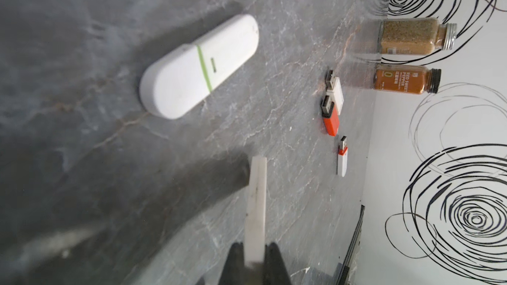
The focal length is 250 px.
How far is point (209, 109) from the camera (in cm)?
10.1
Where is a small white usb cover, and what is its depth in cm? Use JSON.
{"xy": [184, 76], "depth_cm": 7.8}
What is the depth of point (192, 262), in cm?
10.7
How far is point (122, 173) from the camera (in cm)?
7.3
